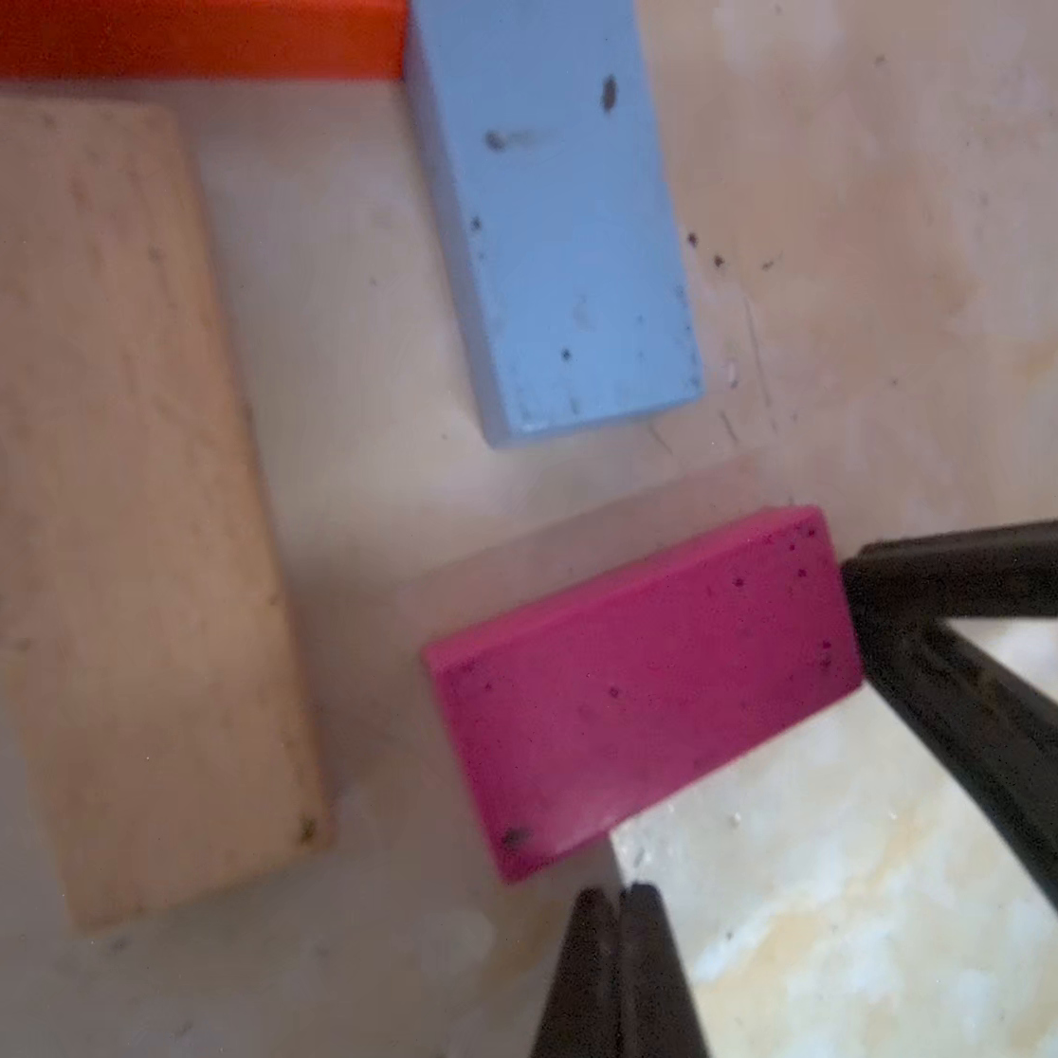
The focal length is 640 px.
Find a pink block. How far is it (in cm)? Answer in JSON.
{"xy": [606, 693], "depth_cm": 8.2}
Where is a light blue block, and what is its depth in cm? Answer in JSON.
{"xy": [530, 100], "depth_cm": 7.7}
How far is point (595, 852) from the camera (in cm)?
9.8
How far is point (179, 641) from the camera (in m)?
0.065
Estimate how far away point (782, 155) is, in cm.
10.8
